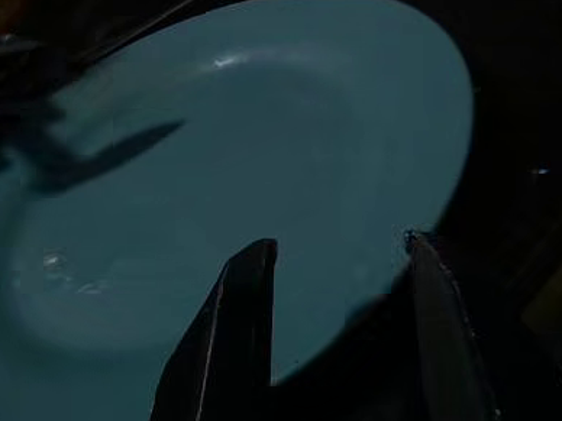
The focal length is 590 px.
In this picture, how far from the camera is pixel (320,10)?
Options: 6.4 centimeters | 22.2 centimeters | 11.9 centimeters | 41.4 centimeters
22.2 centimeters
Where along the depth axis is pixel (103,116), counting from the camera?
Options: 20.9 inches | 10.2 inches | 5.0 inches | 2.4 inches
10.2 inches
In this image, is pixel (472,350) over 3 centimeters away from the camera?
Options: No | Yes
Yes
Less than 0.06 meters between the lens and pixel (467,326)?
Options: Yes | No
No
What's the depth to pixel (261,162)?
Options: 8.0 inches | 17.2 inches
8.0 inches
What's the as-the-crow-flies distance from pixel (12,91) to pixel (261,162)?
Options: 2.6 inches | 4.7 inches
4.7 inches
